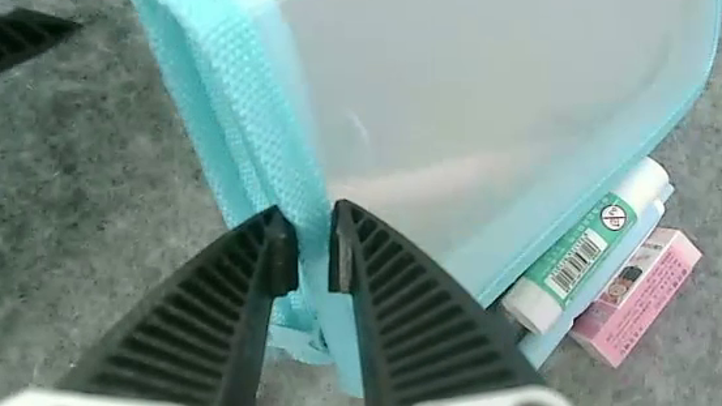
please estimate depth for the white tube
A: 5.3 cm
B: 22.8 cm
C: 47.2 cm
D: 11.0 cm
-> B: 22.8 cm
How long is the small pink box, measured along its longest visible side?
A: 10.3 cm
B: 17.4 cm
C: 6.0 cm
-> C: 6.0 cm
what depth is the small pink box at
A: 23.2 cm
B: 11.0 cm
C: 5.3 cm
D: 48.6 cm
-> A: 23.2 cm
